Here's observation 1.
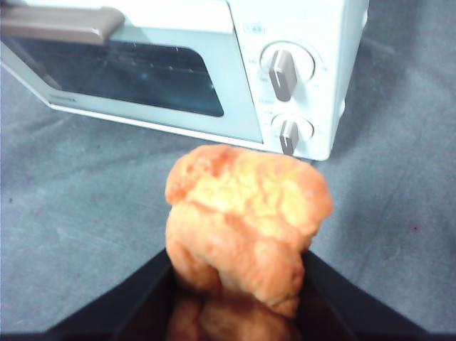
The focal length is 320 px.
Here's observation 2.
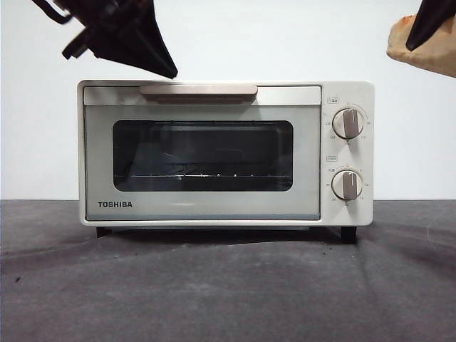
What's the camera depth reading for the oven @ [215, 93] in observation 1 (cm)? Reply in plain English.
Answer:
The oven @ [215, 93] in observation 1 sits 28 centimetres from the camera.
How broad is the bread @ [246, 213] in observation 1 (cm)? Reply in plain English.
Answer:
The bread @ [246, 213] in observation 1 is roughly 4 centimetres across.
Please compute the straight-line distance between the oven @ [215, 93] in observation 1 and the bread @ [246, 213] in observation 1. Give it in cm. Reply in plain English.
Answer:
The direct distance between the oven @ [215, 93] in observation 1 and the bread @ [246, 213] in observation 1 works out to 21 centimetres.
